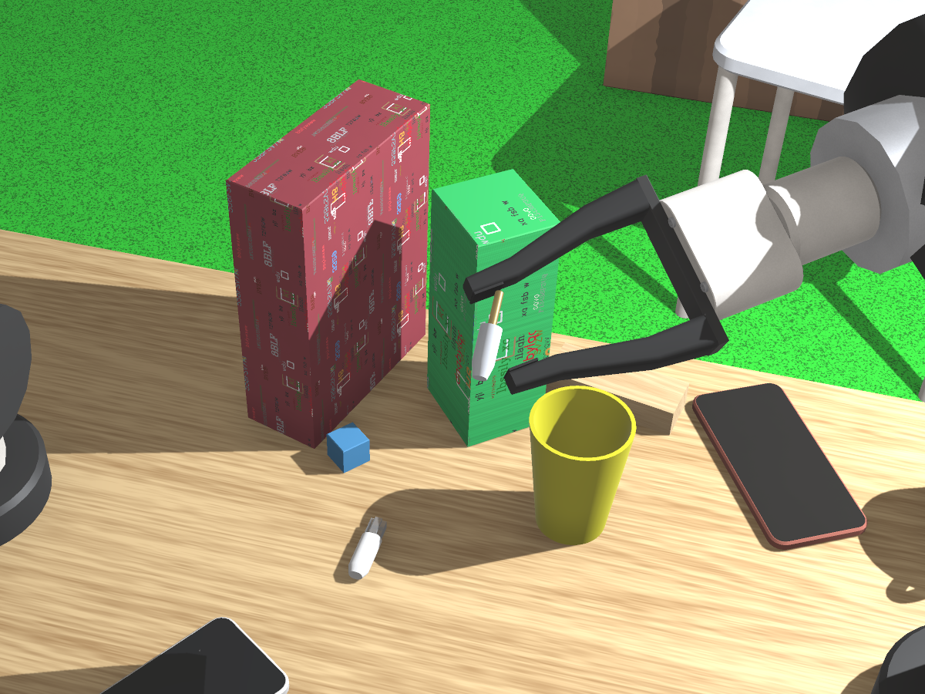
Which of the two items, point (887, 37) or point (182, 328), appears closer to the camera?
point (887, 37)

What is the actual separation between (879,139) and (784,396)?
482mm

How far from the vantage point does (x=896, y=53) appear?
0.690 metres

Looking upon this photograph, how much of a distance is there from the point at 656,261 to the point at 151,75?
1046 millimetres

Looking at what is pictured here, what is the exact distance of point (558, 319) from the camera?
6.970 ft

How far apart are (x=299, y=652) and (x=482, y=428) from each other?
231mm

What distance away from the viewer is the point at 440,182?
7.839ft

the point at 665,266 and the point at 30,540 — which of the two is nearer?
the point at 665,266

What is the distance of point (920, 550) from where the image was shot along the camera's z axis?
0.993 m

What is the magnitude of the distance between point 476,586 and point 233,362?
296mm

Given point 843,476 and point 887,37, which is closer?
point 887,37

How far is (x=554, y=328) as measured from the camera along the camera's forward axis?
210.9 centimetres

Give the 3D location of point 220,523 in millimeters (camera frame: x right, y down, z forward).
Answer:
(-172, 126, 989)

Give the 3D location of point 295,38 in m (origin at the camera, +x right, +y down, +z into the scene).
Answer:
(-0.330, -0.609, 2.744)

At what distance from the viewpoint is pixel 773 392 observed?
43.30 inches

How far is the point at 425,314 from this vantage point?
1170 millimetres

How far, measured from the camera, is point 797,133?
254.7cm
